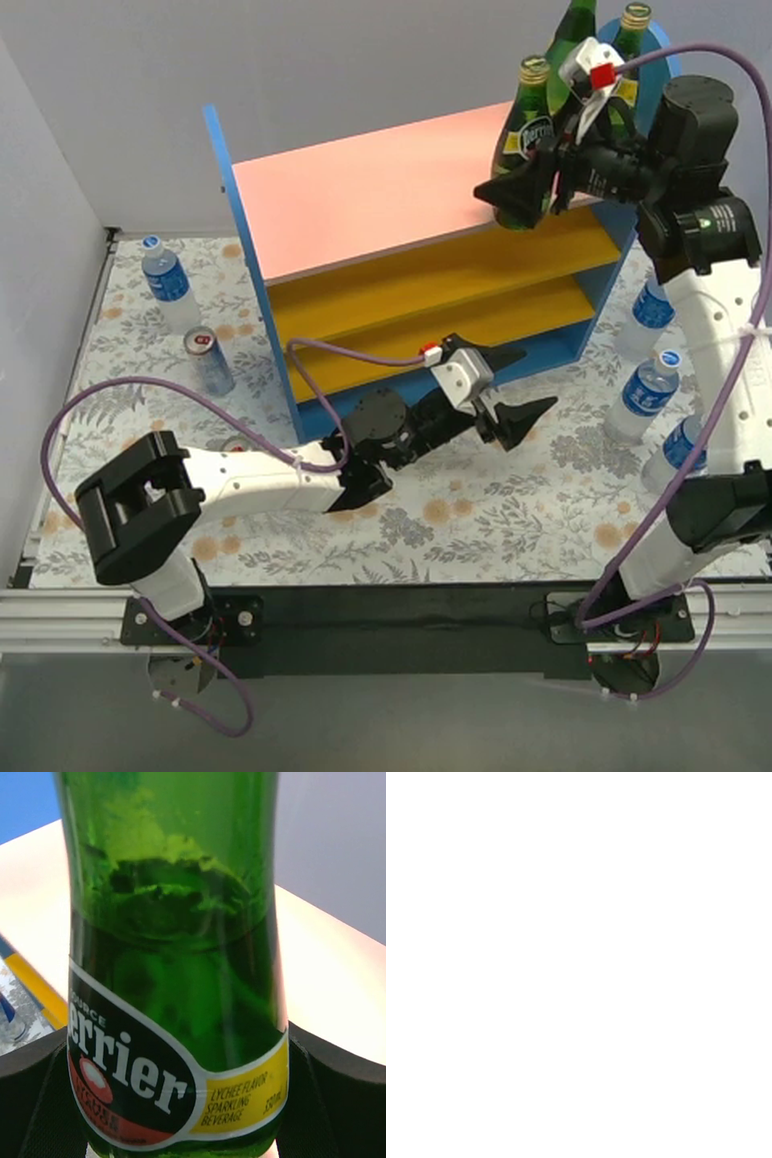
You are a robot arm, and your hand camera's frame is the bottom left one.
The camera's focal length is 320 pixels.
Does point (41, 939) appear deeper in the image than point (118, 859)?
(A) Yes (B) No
A
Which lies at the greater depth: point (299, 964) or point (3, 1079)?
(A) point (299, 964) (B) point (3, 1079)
A
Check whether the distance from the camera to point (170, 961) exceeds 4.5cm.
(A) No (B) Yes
B
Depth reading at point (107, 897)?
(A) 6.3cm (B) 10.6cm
A
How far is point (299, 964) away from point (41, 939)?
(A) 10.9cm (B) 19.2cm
B
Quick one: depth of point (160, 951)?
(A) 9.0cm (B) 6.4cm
B
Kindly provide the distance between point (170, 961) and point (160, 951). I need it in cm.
0.3cm
